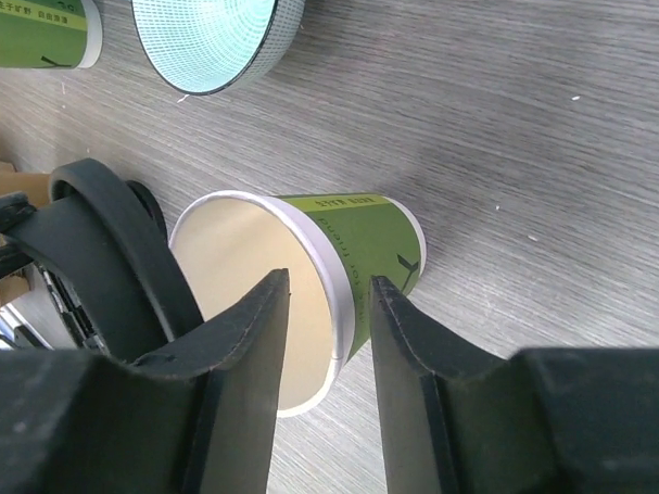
Prompt: The green cup at (42, 26) — how far ahead of the fingertips along the approach axis?
Response: Approx. 24.2cm.

Prompt: Figure out whether the green cup at (42, 26) lies left or right of the hand.
Response: Left.

